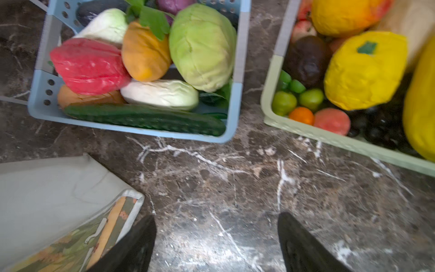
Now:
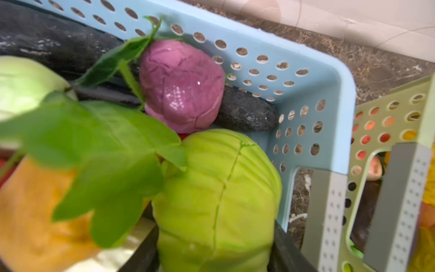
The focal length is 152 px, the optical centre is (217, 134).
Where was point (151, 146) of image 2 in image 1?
[156, 10]
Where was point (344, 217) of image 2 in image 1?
[282, 60]
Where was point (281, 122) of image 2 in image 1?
hidden
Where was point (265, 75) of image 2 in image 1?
out of view
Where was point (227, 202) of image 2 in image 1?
[184, 23]
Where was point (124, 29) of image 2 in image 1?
out of view
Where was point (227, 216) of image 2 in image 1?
[184, 26]
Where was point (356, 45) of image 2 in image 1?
out of view
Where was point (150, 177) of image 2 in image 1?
[158, 22]
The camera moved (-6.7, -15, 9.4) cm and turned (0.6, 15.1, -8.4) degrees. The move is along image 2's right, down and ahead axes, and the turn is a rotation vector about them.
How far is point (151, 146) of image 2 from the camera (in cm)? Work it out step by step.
In image 1: (156, 10)
Lens distortion: small, but non-square pixels can throw off triangulation
Depth by eye ≈ 6.2 cm
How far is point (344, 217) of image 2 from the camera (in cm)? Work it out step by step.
In image 1: (282, 60)
Lens distortion: small, but non-square pixels can throw off triangulation
Depth by eye ≈ 13.2 cm
